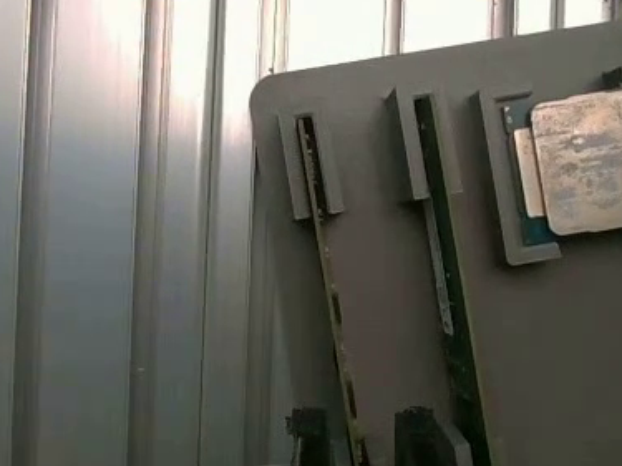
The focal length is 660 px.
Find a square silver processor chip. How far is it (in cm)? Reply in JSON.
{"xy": [602, 155], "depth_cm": 20.6}
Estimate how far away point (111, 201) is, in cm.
22.3
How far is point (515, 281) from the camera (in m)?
0.22
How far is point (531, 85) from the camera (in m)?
0.21
